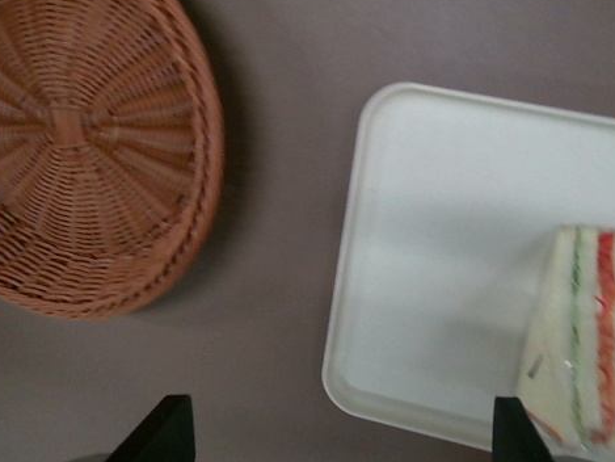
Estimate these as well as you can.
What's the hand-relative offset to the basket seen at (75,129)?
You'd move 23.3 cm left, 9.8 cm up and 26.0 cm forward.
The tray seen at (434,208): how do the jaws need to move on all three axes to get there?
5.0 cm right, 3.9 cm up and 22.2 cm forward, relative to the hand.
Is the sandwich seen at (581,335) still farther away than 15 cm along the line the tool tip is pointing? Yes or no?
Yes.
State the lateral offset of the sandwich seen at (581,335) with respect to the gripper tips.
15.6 cm right, roughly.
